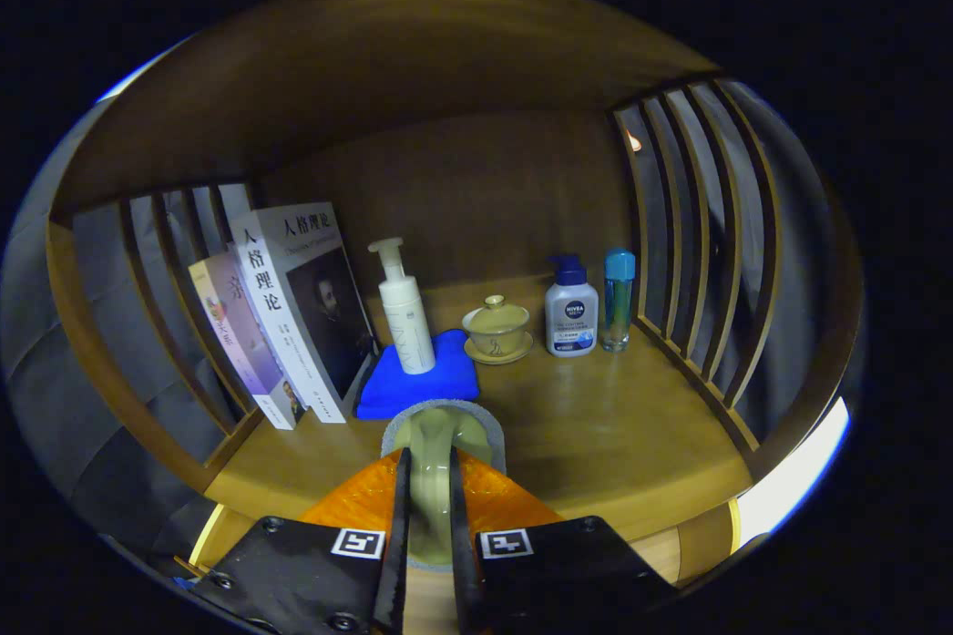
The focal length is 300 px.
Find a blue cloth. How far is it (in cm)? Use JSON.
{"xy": [397, 391], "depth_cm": 31.9}
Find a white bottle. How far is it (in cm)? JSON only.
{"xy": [571, 295], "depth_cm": 30.5}
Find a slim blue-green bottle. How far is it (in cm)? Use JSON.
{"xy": [620, 259], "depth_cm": 27.3}
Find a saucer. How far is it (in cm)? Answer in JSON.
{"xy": [478, 356], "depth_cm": 36.1}
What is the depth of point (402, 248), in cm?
39.1
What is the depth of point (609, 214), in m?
0.32
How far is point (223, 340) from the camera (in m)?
0.26
